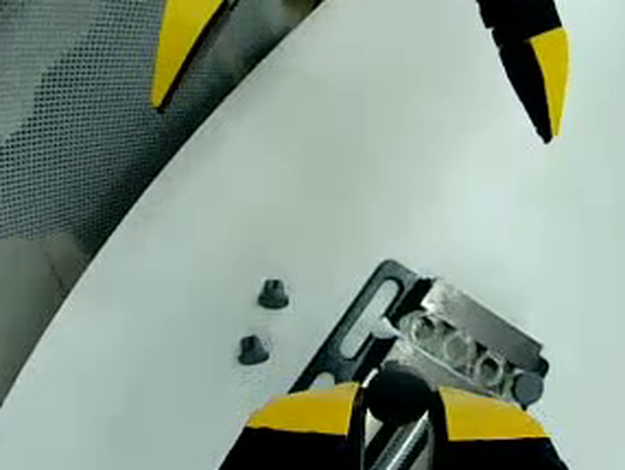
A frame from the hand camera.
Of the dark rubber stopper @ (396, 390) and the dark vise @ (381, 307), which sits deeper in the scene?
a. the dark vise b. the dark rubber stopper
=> a
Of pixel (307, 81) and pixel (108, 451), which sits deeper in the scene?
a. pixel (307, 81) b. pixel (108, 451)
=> a
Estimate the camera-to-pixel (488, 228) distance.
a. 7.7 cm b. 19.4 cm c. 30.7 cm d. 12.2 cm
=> c
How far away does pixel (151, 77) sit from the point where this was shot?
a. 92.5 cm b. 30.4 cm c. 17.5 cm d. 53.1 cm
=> b
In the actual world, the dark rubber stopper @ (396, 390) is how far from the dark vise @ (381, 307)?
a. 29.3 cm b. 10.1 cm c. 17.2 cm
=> c
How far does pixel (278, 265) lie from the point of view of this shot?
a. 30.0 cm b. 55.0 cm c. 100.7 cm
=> a
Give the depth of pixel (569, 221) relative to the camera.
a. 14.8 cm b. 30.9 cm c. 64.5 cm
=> b
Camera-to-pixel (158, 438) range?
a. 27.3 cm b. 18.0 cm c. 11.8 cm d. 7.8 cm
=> a
